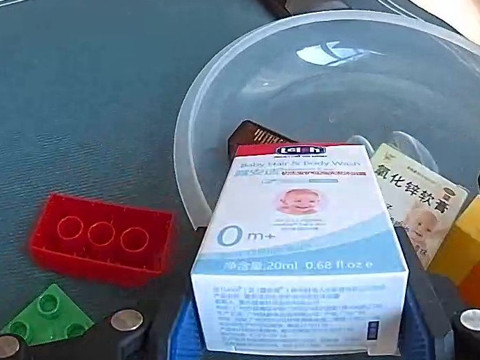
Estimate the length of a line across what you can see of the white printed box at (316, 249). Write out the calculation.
Actual size ≈ 4.5 cm
Edge pixels: (200, 249), (400, 249)
Size in pixels = 400 - 200 = 200 px
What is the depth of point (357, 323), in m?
0.087
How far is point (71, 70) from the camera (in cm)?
28.6
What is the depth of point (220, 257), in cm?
9.1
